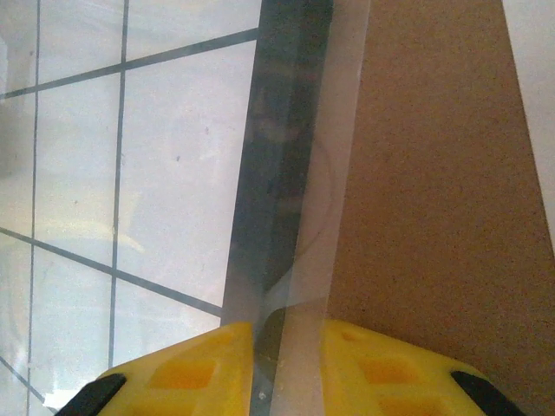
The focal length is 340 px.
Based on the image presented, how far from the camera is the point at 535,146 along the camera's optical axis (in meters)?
0.072

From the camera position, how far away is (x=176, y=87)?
0.139 meters

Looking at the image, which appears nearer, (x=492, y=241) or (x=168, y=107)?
(x=492, y=241)

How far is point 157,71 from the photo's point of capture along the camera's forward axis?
14.6 cm

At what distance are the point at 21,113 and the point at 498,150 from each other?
11.08 inches

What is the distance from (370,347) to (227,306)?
2.48 inches

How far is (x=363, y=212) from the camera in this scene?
0.094m

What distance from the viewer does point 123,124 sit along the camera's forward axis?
16.2cm

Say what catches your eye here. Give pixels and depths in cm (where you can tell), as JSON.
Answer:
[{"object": "clear strip", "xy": [342, 131]}, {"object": "dark frame bar", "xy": [277, 131], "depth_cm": 11.0}]

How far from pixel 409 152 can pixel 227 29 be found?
0.265 ft

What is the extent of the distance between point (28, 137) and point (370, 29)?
0.774ft

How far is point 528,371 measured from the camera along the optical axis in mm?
73

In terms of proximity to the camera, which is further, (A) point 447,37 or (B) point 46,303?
(B) point 46,303

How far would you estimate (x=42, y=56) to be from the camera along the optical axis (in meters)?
0.213

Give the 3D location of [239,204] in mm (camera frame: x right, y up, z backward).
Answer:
(-13, 3, -119)

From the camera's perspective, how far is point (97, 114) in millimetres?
176

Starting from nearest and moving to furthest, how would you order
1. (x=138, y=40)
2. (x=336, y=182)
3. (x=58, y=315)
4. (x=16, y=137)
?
(x=336, y=182) < (x=138, y=40) < (x=58, y=315) < (x=16, y=137)

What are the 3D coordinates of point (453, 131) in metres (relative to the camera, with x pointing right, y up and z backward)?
(0.042, 0.019, -0.081)
